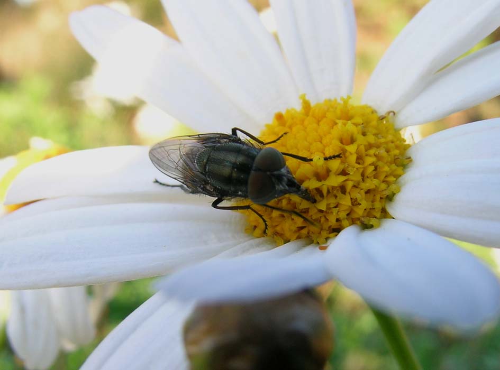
> how far away is the point at 79,236 from the camera in this shot
4.7 cm
> how far away is the white petal @ 155,69 from the camera in this shot
5.6 cm
> how far away is the disc floret @ 335,176 from the camera in this shot
4.7 cm
> how far away is the fly from the camera in this shot
4.8 cm
> how far away is the point at 350,46 from the camera in this shot
5.3 cm
